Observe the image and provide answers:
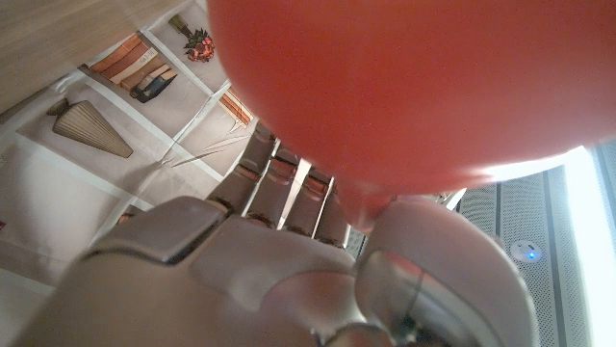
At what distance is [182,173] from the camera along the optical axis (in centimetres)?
55.1

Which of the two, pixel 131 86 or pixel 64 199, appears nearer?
pixel 64 199

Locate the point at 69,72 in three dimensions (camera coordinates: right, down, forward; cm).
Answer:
(-47.5, -19.6, 42.0)

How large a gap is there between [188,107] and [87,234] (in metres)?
0.335

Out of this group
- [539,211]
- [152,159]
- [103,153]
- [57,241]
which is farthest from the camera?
[539,211]

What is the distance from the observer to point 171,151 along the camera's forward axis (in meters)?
0.543

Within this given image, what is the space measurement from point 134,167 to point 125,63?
0.217 m

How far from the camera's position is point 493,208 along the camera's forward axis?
4.176ft

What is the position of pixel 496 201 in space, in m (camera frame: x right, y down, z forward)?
(1.104, 0.115, 1.284)

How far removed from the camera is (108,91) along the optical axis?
45.5 centimetres

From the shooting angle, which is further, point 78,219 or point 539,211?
point 539,211

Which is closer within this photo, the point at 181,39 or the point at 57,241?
the point at 57,241

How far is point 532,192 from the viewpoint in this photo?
1.222m

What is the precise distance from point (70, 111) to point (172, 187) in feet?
0.718

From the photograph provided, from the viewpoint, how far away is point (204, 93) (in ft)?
1.951

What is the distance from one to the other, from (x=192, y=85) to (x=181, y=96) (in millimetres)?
44

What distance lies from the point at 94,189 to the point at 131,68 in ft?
0.850

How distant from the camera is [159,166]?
1.714 feet

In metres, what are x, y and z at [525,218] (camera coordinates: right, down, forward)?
(1.154, 0.186, 1.160)

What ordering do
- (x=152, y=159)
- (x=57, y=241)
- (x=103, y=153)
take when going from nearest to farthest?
(x=57, y=241)
(x=103, y=153)
(x=152, y=159)

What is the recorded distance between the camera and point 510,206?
1233 mm

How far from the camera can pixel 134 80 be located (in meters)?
0.489

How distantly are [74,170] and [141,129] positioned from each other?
0.449 feet
